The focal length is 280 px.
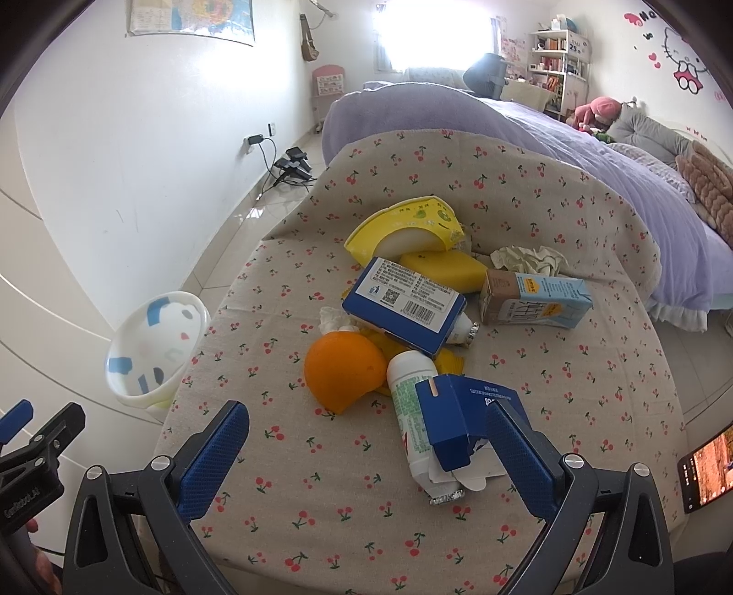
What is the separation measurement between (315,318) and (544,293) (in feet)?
0.756

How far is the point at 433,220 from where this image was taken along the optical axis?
0.258 metres

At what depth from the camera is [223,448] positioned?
0.082 m

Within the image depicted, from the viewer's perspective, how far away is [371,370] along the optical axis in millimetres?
211

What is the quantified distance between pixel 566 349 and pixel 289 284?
0.325 m

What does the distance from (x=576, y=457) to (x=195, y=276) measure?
3.239 feet

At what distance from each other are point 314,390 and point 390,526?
0.399 ft

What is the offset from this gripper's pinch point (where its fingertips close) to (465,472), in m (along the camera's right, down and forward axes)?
(0.062, 0.062, 0.029)

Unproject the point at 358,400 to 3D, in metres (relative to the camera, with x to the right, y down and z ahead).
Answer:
(-0.008, 0.066, 0.229)

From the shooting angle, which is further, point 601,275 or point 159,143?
point 159,143

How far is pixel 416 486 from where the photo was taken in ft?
0.591

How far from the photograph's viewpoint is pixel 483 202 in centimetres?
28.4

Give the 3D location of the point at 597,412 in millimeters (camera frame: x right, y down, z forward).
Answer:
(222, 87, 197)

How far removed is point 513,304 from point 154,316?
0.490 metres

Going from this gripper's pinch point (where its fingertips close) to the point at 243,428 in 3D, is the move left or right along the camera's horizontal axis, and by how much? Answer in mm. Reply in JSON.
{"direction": "left", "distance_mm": 51}

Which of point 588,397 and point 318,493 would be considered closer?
point 318,493

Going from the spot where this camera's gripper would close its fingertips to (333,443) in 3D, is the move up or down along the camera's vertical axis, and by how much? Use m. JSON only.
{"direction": "down", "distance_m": 0.059}

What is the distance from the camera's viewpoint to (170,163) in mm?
593

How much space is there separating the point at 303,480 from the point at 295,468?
1.2cm

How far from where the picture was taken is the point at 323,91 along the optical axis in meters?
2.102

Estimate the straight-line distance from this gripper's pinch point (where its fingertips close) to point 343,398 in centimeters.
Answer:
8.3

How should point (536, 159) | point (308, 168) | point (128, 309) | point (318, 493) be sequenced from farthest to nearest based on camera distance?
point (308, 168) → point (128, 309) → point (536, 159) → point (318, 493)

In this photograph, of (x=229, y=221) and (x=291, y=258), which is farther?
(x=229, y=221)

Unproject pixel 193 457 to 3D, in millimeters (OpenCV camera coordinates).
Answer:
(-53, 41, 66)

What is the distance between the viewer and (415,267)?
0.267 meters

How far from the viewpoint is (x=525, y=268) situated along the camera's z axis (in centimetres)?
28.4

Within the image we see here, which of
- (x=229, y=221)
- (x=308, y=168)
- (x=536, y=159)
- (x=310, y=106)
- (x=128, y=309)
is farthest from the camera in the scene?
(x=310, y=106)
